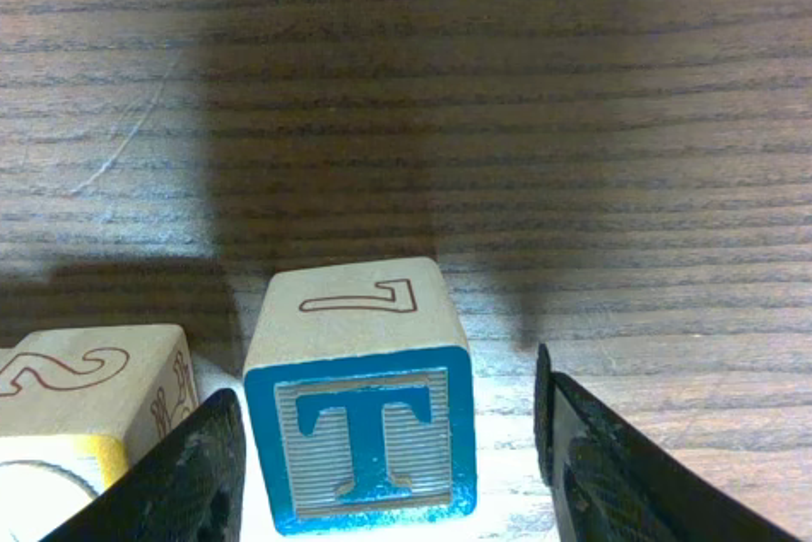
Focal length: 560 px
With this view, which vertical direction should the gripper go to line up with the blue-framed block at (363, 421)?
up

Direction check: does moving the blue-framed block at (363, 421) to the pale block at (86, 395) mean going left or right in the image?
left

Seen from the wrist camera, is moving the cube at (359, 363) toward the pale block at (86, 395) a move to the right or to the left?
left

